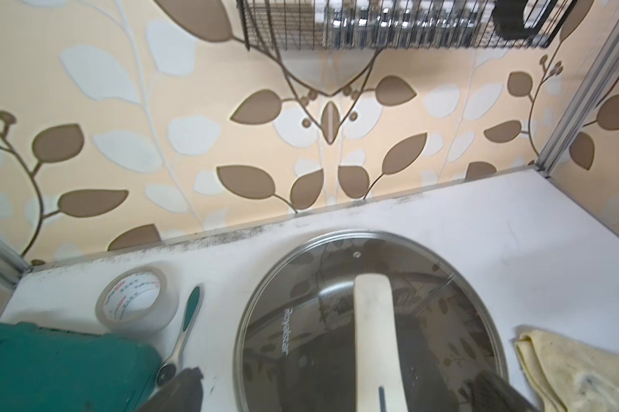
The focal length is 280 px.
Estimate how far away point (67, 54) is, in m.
0.340
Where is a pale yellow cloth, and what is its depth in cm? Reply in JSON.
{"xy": [588, 383], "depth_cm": 36.1}
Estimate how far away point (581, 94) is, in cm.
63.0
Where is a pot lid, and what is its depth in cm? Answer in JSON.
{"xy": [294, 367], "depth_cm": 34.4}
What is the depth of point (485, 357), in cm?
33.6
